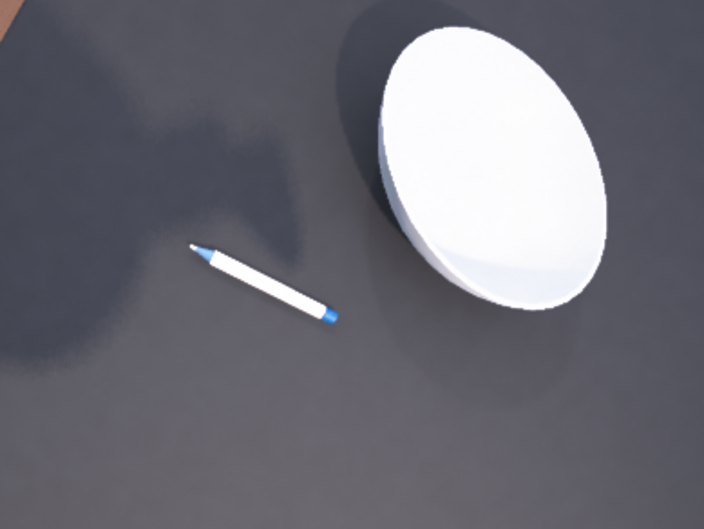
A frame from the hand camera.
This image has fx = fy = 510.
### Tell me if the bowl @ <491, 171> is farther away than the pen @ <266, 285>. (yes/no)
yes

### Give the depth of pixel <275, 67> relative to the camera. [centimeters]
about 32.7 centimeters

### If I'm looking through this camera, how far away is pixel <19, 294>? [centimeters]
about 21.9 centimeters

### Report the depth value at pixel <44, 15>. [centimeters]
about 26.4 centimeters

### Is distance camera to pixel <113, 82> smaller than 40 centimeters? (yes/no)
yes

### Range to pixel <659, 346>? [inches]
about 17.6 inches

